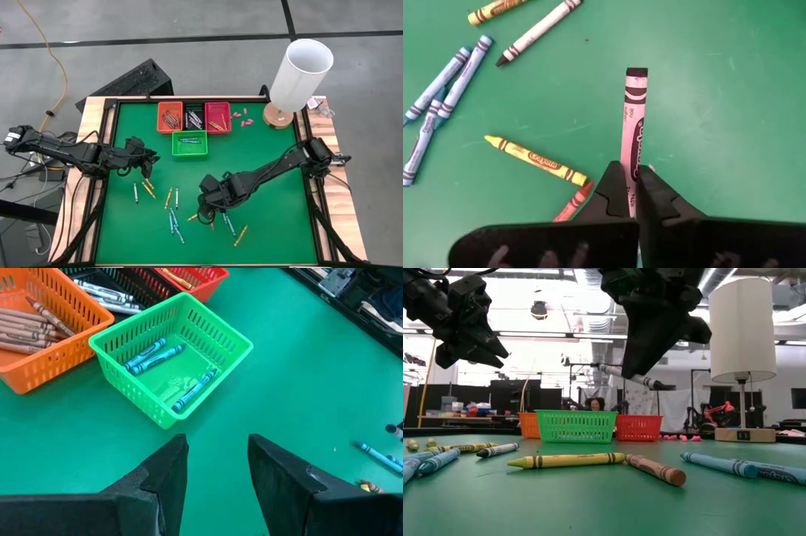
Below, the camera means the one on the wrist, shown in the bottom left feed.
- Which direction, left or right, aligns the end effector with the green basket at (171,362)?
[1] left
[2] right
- 1
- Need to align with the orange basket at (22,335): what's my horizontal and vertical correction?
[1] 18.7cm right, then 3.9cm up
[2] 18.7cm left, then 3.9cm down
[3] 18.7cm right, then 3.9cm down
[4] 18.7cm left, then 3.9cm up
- 4
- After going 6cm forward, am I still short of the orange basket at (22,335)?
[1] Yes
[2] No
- 1
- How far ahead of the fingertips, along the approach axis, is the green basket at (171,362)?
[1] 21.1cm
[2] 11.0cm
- 1
